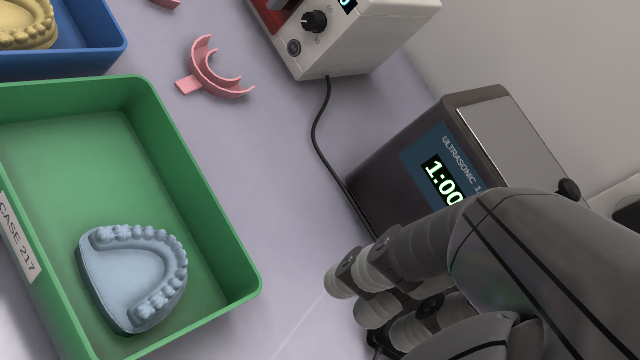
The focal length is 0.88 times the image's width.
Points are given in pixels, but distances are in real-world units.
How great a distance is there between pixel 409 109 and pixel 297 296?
0.360 metres

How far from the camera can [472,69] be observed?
0.755 m

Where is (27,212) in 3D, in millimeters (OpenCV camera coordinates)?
(-176, 20, 342)

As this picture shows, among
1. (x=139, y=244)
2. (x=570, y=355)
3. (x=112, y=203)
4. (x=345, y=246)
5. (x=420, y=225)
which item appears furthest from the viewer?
(x=345, y=246)

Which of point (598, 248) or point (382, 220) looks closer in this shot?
point (598, 248)

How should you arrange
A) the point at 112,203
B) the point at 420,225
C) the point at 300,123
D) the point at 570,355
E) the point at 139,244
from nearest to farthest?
the point at 570,355 < the point at 420,225 < the point at 139,244 < the point at 112,203 < the point at 300,123

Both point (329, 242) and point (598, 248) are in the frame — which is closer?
point (598, 248)

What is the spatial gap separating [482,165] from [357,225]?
0.136 m

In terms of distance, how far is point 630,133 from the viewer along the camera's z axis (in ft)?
2.154

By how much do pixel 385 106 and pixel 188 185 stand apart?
0.351 m

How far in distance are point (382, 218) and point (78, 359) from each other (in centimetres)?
30.5

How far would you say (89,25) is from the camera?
1.422 feet

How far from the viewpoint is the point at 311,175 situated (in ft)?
1.753

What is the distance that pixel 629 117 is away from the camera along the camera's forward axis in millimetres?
654

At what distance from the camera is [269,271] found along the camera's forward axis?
442 millimetres

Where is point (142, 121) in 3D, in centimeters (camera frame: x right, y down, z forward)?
(-13.1, -4.3, 41.7)

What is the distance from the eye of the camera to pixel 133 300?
340 millimetres

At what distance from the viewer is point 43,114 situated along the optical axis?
0.377m

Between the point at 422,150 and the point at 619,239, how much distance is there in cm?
41.5

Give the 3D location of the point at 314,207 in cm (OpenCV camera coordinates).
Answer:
(-0.5, 2.5, 51.4)

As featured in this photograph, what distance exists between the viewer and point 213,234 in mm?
396

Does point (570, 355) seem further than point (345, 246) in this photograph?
No

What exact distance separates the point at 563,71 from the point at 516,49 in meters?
0.064
